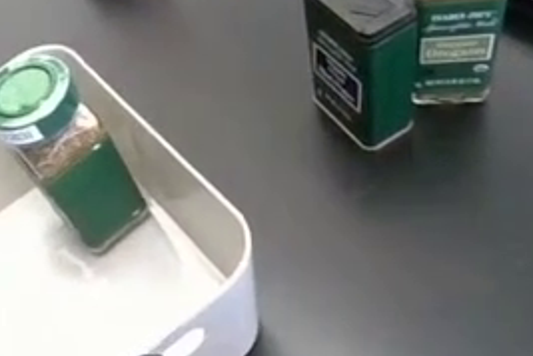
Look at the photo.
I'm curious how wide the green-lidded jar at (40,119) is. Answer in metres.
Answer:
0.041
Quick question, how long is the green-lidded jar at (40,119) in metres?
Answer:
0.107
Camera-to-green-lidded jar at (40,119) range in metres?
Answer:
0.285
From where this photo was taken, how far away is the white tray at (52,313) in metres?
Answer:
0.359
